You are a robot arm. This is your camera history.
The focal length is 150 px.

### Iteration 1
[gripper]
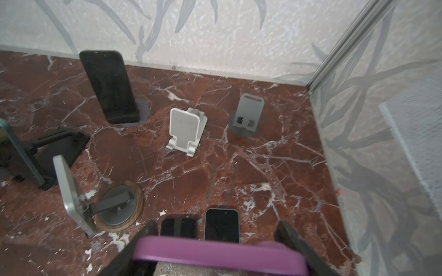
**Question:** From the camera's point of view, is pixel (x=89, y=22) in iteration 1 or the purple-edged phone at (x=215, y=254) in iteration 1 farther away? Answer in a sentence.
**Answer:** That's pixel (x=89, y=22) in iteration 1.


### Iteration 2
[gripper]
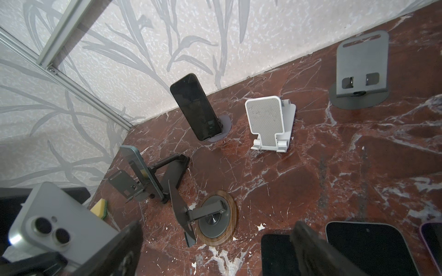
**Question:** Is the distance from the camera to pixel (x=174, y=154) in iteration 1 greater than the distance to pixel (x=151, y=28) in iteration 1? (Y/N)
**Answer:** N

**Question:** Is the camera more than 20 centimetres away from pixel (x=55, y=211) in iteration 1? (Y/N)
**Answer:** Y

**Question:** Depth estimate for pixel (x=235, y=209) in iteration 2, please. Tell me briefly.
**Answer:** About 28.8 centimetres.

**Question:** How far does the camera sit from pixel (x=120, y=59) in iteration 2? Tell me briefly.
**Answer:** 57.2 centimetres or so.

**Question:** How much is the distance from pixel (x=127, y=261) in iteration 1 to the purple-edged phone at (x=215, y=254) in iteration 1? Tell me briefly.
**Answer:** Looks like 3.8 centimetres.

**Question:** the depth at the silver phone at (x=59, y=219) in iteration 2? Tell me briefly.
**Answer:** About 14.4 centimetres.

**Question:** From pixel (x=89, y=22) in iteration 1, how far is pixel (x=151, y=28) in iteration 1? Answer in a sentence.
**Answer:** The distance is about 17.2 centimetres.

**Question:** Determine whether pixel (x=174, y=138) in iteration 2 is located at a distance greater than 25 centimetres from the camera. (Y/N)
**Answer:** Y

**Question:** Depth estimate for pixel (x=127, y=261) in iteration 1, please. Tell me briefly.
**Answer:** Close to 6.4 centimetres.

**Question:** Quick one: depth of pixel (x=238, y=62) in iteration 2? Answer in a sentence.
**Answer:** I'd estimate 50.3 centimetres.

